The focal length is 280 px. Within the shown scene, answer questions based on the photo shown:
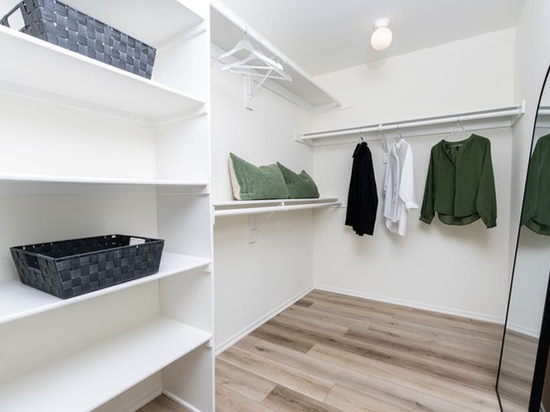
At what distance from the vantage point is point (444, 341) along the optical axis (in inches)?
85.5

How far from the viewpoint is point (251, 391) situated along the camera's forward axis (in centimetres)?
160

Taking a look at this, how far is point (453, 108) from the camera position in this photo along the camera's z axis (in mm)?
2558

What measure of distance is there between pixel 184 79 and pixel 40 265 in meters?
0.99

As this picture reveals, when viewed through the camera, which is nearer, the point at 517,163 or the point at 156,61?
the point at 156,61

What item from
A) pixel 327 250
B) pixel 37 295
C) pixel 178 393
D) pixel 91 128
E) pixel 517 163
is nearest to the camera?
pixel 37 295

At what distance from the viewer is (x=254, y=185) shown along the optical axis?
1.91m

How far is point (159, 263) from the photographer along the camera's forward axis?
1.18 metres

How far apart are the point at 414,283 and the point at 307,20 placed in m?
2.45

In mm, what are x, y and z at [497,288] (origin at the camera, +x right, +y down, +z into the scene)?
(1843, 687, 2465)

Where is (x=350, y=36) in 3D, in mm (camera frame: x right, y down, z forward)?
(599, -1368, 2324)

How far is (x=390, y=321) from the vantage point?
2475 millimetres

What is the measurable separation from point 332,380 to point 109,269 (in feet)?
4.67

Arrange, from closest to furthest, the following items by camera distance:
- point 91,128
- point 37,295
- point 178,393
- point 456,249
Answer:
point 37,295 < point 91,128 < point 178,393 < point 456,249

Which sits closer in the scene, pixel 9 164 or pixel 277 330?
pixel 9 164

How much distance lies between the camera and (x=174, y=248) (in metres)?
1.47

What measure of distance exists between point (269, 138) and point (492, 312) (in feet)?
7.85

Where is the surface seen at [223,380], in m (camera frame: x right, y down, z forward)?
(-0.31, 1.05, 1.69)

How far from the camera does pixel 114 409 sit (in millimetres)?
1358

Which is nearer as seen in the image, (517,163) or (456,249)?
(517,163)

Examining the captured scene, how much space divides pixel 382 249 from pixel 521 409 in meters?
1.67

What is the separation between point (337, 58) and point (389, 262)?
6.68 ft

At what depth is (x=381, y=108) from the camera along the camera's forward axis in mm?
2828
